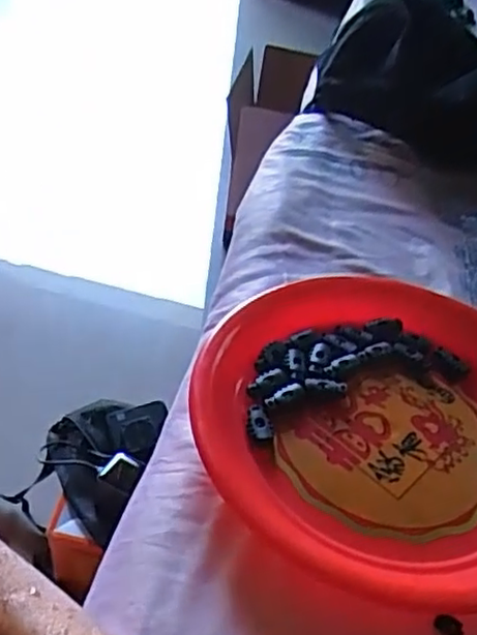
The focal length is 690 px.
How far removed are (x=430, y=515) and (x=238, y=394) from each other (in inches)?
5.57

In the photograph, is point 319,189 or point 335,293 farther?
point 319,189

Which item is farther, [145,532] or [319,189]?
[319,189]

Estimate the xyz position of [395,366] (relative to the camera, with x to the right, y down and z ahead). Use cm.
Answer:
(11.2, 3.6, 49.5)

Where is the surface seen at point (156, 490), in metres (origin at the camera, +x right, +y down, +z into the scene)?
(-0.050, 0.106, 0.412)

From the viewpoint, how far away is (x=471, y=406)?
485mm

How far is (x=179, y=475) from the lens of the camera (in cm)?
41.8

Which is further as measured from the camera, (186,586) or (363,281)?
(363,281)

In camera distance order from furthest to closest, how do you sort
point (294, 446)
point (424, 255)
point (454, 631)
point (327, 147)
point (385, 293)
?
point (327, 147)
point (424, 255)
point (385, 293)
point (294, 446)
point (454, 631)

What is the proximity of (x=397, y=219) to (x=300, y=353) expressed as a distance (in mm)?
208

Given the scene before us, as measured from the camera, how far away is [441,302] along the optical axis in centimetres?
53.8

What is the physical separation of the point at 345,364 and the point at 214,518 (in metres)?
0.15

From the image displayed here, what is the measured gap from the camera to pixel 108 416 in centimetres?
85.2

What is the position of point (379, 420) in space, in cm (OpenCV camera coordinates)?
(9.4, 7.0, 46.2)

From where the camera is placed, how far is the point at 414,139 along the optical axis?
73.3 cm

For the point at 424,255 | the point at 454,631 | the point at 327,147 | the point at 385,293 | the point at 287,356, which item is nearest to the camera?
the point at 454,631

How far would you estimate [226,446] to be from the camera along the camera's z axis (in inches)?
16.19

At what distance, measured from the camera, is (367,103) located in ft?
2.36

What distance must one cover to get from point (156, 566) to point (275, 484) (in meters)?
0.09

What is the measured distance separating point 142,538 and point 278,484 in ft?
0.29

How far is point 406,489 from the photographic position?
0.43 m

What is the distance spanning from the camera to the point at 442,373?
19.79 inches

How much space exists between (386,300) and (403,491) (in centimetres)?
16.1
